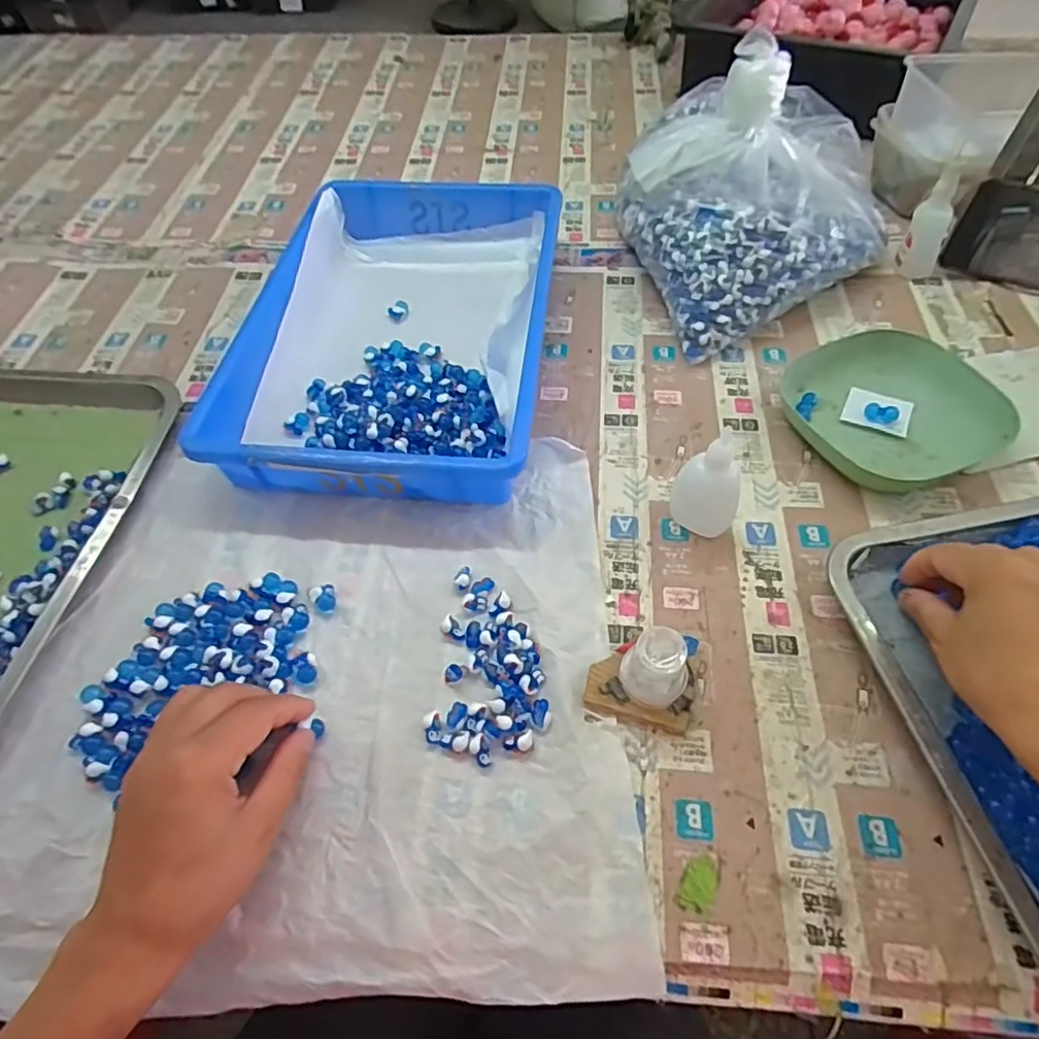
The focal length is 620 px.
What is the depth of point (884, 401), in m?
0.465
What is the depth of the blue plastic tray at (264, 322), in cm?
54.3
